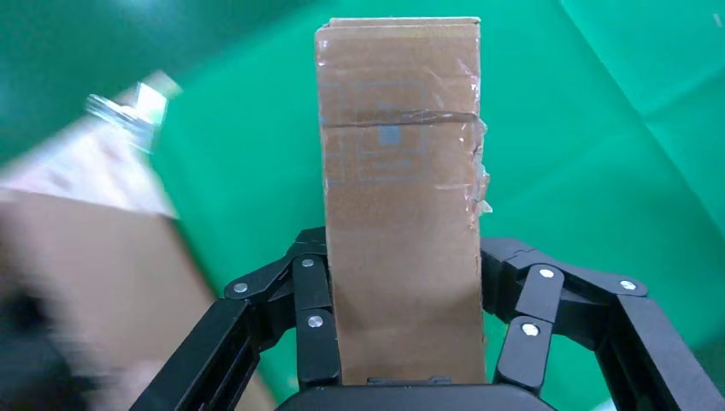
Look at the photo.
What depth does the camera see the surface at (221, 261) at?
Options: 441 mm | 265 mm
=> 441 mm
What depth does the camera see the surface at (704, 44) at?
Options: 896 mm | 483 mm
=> 483 mm
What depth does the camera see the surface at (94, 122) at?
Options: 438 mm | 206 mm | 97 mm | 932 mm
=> 438 mm
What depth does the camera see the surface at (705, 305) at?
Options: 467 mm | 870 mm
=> 467 mm
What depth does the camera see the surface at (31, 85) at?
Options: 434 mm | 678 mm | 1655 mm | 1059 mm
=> 434 mm
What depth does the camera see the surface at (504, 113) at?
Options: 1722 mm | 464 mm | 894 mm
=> 464 mm
